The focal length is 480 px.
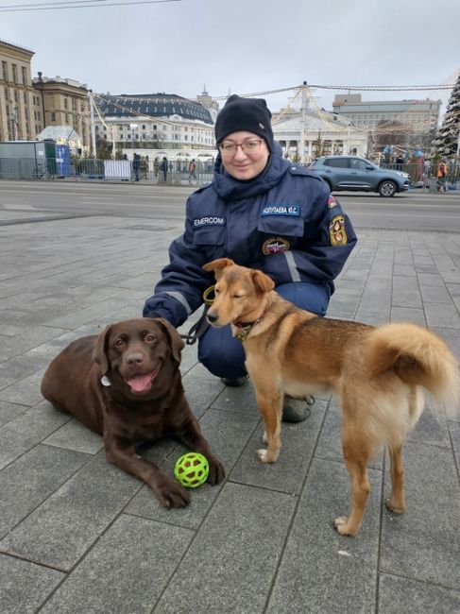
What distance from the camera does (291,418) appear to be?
3.34 m

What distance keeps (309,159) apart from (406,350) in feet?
221

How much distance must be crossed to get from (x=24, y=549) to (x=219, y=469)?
1.05 metres

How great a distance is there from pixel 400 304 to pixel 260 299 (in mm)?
3765

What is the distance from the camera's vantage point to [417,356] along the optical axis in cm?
194

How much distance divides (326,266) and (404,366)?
1.48 meters

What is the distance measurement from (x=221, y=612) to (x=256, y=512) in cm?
63

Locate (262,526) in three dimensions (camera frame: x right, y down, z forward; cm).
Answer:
(16, 107, 232)

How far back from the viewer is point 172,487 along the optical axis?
2496 mm

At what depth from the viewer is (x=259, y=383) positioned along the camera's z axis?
280 cm

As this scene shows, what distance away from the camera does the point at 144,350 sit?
102 inches

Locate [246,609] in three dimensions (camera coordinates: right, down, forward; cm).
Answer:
(6, 117, 185)

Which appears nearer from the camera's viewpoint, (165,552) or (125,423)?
(165,552)

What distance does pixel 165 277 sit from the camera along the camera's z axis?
11.9 feet

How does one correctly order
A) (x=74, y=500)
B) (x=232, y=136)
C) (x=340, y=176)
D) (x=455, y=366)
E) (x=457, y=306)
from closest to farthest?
(x=455, y=366) < (x=74, y=500) < (x=232, y=136) < (x=457, y=306) < (x=340, y=176)

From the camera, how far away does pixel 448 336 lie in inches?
192

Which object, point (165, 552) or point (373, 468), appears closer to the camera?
point (165, 552)

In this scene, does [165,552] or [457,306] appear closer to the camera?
[165,552]

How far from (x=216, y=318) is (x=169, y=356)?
0.41m

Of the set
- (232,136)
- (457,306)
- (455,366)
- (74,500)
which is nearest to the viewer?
(455,366)

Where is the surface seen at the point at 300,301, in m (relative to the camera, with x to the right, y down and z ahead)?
(0.50, -0.04, 3.36)

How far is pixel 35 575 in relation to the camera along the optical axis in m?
2.01

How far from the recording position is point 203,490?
2.61 metres
